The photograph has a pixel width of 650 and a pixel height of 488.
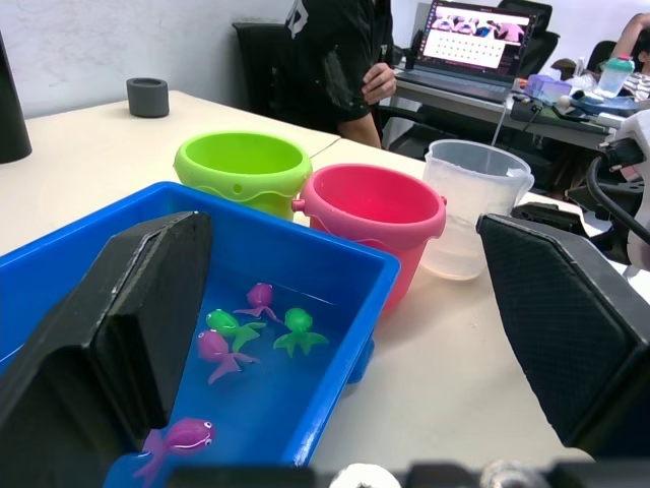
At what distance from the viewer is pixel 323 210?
1.008 ft

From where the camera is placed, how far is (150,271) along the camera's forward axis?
0.064 meters

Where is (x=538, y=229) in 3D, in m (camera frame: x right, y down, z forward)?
(0.043, -0.002, 0.079)

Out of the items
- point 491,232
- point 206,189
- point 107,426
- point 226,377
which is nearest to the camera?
point 107,426

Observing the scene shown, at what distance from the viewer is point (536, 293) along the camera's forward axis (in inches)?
2.90

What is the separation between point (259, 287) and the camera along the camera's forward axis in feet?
0.997

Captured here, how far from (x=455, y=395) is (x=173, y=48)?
0.846 metres

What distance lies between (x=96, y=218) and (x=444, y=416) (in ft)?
0.888

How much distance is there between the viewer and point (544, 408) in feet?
0.240

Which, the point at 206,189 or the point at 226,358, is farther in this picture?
the point at 206,189

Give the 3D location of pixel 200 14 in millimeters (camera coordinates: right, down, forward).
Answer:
(-263, -483, 844)

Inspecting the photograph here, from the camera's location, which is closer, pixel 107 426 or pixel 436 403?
pixel 107 426

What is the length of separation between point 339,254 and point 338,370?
0.337 feet

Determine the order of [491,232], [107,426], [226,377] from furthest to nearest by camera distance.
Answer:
[226,377]
[491,232]
[107,426]

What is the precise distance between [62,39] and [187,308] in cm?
78.7

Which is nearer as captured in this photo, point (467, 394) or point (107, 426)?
point (107, 426)

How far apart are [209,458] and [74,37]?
0.747m

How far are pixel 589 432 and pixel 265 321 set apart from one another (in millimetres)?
245

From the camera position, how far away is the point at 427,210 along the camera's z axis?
1.173 ft

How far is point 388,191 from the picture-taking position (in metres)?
0.385

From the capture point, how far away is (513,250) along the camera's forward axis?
8.3 cm

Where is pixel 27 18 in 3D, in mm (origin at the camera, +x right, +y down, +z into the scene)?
(-454, -341, 605)

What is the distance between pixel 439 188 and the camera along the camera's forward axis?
0.374m
